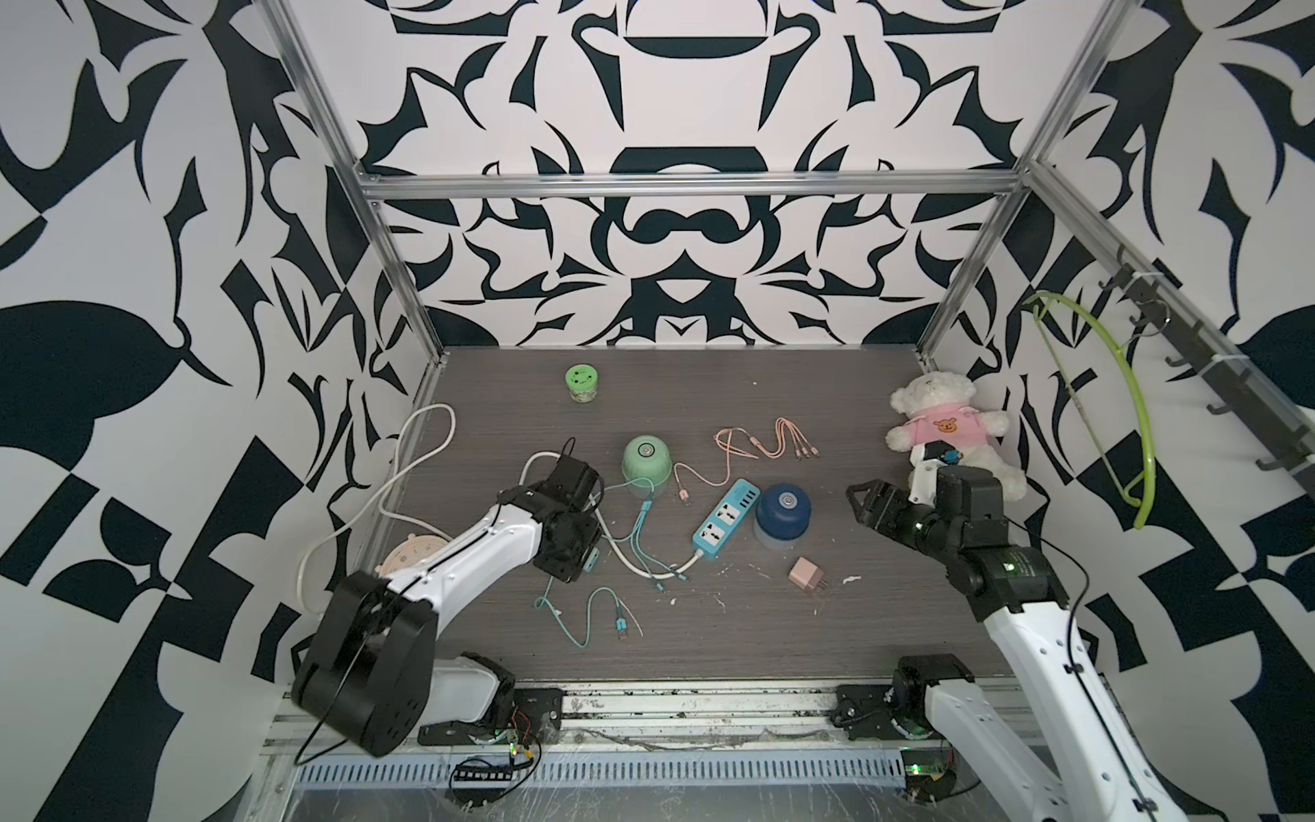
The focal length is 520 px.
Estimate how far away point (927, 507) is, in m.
0.667
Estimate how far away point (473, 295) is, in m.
1.143
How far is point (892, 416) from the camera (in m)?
1.109
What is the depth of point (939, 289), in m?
1.144
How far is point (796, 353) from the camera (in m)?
1.226
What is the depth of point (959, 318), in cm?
116.2
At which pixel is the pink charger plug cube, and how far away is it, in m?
(805, 574), 0.865 m
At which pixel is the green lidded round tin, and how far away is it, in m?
(582, 381), 1.099 m
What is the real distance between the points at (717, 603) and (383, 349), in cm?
81.4
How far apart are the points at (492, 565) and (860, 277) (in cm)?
96.0
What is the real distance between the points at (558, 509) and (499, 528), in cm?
8.2
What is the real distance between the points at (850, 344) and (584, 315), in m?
0.649
